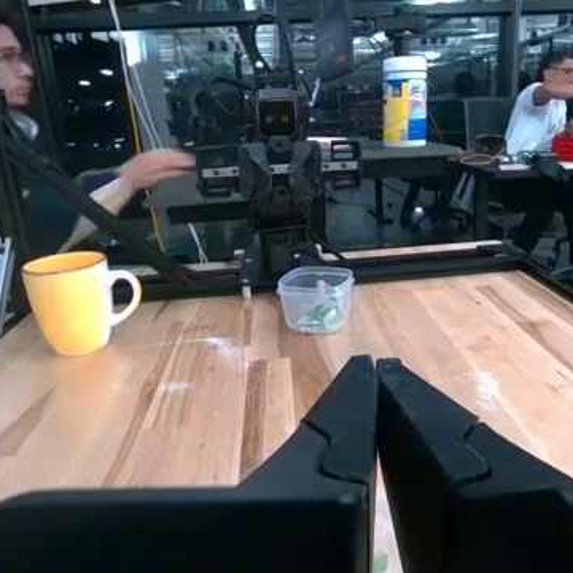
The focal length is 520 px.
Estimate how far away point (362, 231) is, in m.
3.343
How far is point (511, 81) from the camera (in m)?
3.413
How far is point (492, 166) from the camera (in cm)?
230.5
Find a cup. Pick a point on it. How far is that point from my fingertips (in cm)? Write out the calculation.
Where the fingertips would meet: at (380, 376), depth ≈ 10.9 cm
Cup: at (70, 279), depth ≈ 54.1 cm
Forward = object depth - fingertip depth = 54.1 - 10.9 = 43.2 cm
Right of the fingertips ≈ -28.3 cm
Down from the fingertips ≈ -2.8 cm
Distance = √(forward² + right² + down²) = √(43.2² + (-28.3)² + (-2.8)²) = 51.7 cm
